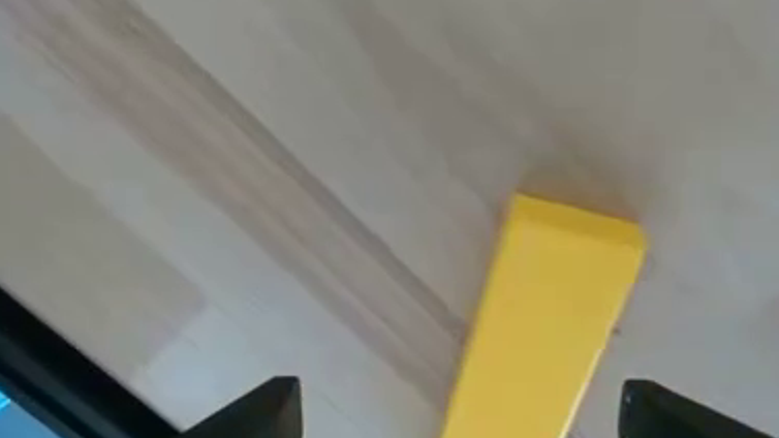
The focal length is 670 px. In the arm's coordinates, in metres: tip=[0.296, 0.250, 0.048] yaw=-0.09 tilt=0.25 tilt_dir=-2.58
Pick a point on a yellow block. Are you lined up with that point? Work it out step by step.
Yellow block: at (538, 366)
Spot straight below the gripper: (489, 286)
Offset right in the image ≈ 0.012 m
Offset up in the image ≈ -0.018 m
Image right, in the arm's axes = (cos(yaw), sin(yaw)) = (cos(-0.09), sin(-0.09)) = (0.996, -0.090)
Image up, in the arm's axes = (-sin(yaw), cos(yaw)) = (0.090, 0.996)
Move = offset right × image right + offset up × image up = 0.012 × (0.996, -0.090) + (-0.018) × (0.090, 0.996) = (0.010, -0.019) m
Target = tip + move = (0.296, 0.250) + (0.010, -0.019) = (0.306, 0.231) m
Length of the move = √(0.010² + (-0.019)²) = 0.021 m
Lined up (within 0.02 m)? 0.021 ≥ 0.02, so no
